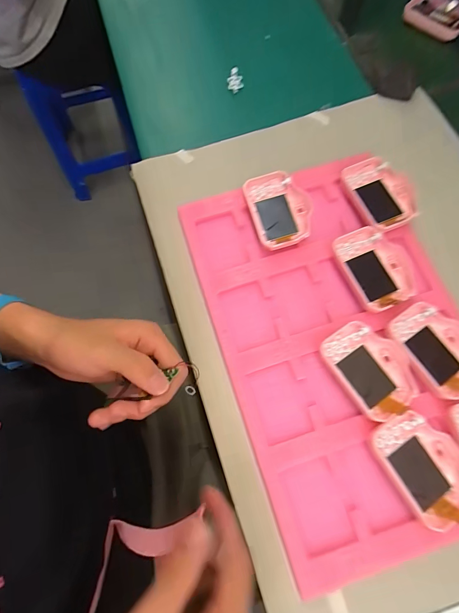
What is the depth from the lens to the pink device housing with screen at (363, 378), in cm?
30.9
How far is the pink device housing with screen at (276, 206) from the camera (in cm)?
36.3
